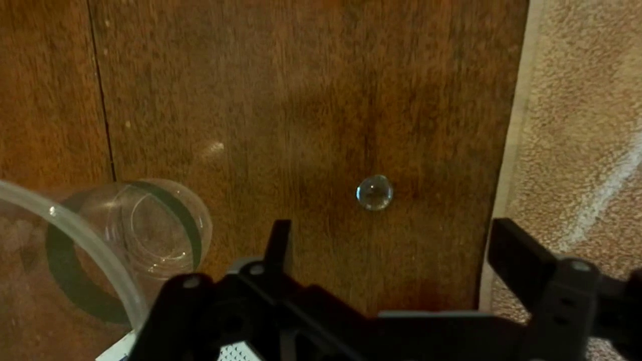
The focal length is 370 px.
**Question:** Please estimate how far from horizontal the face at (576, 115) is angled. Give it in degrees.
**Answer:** 2

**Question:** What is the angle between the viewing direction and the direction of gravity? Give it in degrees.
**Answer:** 12

